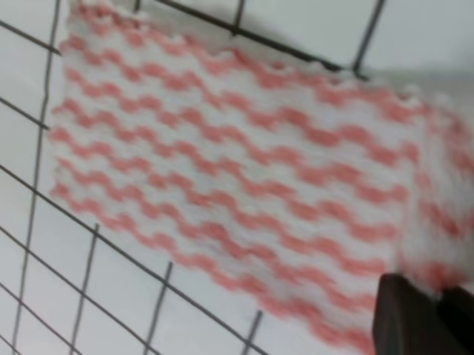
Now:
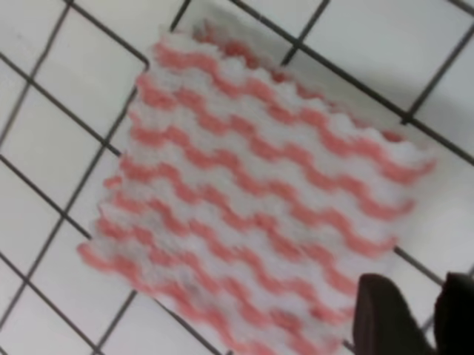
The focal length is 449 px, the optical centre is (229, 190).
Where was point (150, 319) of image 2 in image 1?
[119, 260]
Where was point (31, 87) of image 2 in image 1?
out of view
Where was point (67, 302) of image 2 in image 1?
[63, 260]
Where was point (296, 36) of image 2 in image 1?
out of view
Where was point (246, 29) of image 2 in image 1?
out of view
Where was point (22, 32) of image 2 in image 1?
out of view
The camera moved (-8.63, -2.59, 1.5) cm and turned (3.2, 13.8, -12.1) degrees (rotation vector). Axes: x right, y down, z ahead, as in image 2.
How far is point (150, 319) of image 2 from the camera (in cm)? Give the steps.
In image 1: (119, 260)
Lens distortion: small
Corrected for the turn = (119, 260) rotated by (-3.2, -13.8, 12.1) degrees = (-23, 255)
Disparity in x = -23 - 150 = -173 px
Pixels from centre = -23 - 229 = -252 px
Depth = (focal length · move right - pixels from centre · move ahead) / disparity = (449 · (-8.63) - (-252) · 1.5) / (-173) = (-3874.87 - (-378)) / (-173) = -3496.87 / (-173) = 20.2 cm
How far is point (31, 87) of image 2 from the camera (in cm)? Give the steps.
In image 1: out of view, so can't triangulate
Depth ≈ 20.7 cm
